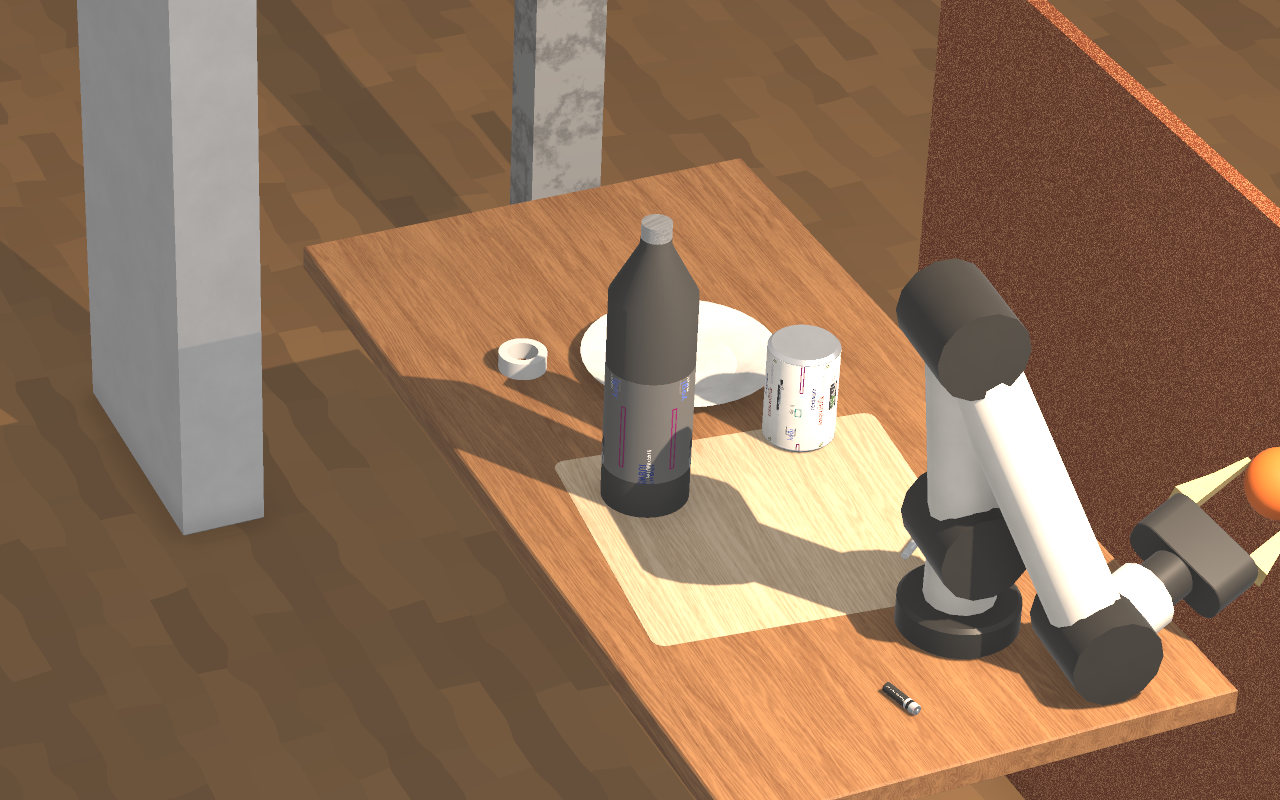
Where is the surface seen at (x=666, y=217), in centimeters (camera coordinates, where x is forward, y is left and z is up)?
(396.6, -2.5, 17.3)

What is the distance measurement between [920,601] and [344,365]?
1862mm

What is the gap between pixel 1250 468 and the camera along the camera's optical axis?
4001 mm

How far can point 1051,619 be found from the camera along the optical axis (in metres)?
3.861

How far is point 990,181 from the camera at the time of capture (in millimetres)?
4688

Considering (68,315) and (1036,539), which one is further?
(68,315)

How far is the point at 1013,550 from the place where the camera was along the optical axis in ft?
12.708

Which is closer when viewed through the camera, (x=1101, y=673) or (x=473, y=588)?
(x=1101, y=673)

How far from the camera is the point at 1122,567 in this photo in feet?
12.814

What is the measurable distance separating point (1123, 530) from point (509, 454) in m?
0.772

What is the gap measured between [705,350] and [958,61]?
56.5 centimetres

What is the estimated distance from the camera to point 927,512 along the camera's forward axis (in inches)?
153.07

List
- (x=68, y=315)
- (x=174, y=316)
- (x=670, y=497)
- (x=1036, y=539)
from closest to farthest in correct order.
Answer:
(x=1036, y=539) → (x=670, y=497) → (x=174, y=316) → (x=68, y=315)

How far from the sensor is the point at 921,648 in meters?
3.924

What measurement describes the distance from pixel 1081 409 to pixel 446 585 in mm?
998

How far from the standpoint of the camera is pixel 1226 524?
4.360 metres

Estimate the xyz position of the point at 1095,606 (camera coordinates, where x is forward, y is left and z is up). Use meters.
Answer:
(3.836, -0.418, -0.189)
